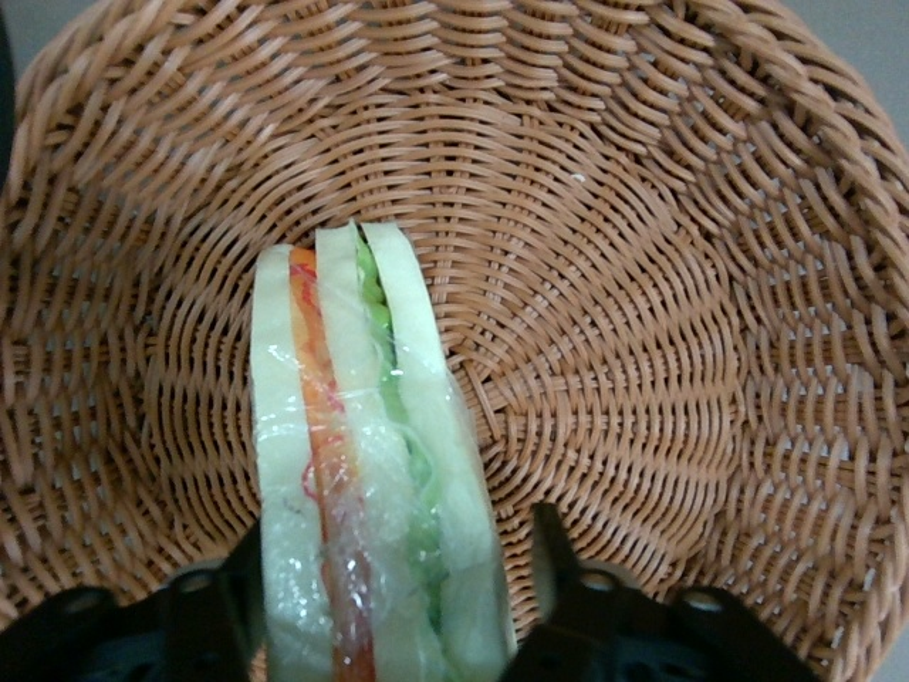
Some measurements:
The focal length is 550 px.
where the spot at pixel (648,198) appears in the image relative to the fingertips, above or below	above
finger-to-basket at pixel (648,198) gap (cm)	13.0
